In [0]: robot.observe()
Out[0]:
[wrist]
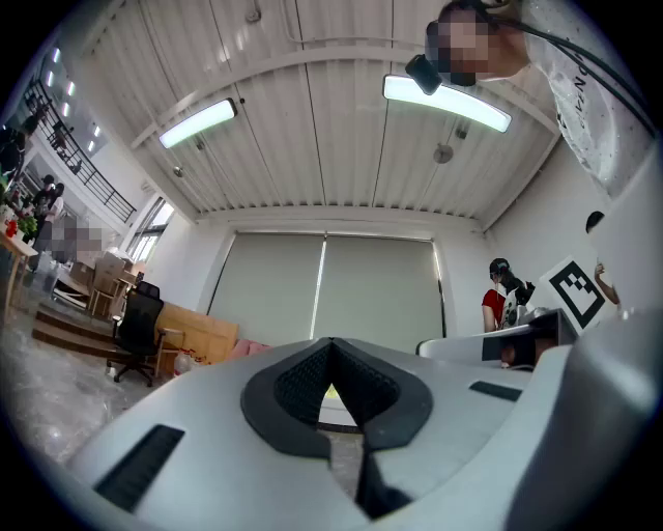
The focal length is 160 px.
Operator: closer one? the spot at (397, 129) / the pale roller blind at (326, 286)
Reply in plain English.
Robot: The spot at (397, 129) is closest.
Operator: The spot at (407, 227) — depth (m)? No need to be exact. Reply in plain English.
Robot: I'd say 2.1 metres.
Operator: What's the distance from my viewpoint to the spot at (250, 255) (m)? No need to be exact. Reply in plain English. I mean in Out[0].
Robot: I'd say 2.4 metres.
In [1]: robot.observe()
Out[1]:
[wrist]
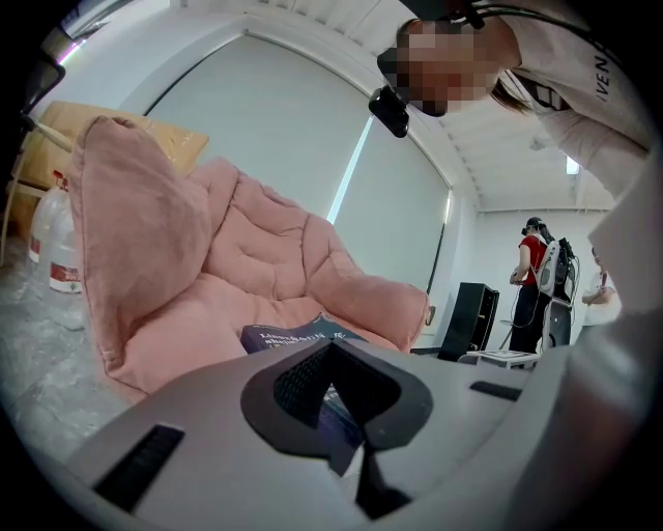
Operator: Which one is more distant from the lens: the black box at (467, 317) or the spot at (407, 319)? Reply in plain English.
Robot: The black box at (467, 317) is further away.
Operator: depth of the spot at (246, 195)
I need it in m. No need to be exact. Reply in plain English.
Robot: Approximately 0.5 metres.
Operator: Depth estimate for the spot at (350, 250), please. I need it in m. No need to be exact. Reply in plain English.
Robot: 1.2 metres, roughly.
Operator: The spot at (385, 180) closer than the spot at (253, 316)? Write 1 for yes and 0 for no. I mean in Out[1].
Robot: 0
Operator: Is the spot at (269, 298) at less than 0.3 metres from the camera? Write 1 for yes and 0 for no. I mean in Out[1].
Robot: 0
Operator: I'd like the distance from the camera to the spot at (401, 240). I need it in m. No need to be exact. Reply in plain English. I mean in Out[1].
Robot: It's 1.5 metres away.
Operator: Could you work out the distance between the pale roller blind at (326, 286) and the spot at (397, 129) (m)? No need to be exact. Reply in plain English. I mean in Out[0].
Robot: The distance is about 2.0 metres.
